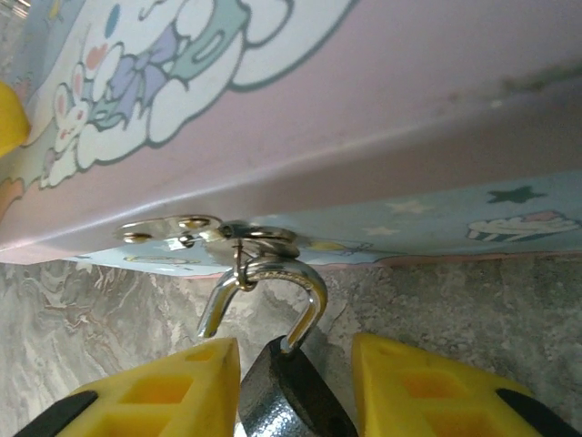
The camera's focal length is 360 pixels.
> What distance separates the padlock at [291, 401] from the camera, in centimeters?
8.4 centimeters.
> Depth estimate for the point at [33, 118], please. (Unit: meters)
0.089 meters.
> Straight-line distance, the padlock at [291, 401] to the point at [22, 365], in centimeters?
23.9 centimeters.
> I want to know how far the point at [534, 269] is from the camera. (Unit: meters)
0.081 meters.
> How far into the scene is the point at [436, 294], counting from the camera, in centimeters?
9.2 centimeters.
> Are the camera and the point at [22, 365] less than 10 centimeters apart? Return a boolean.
False
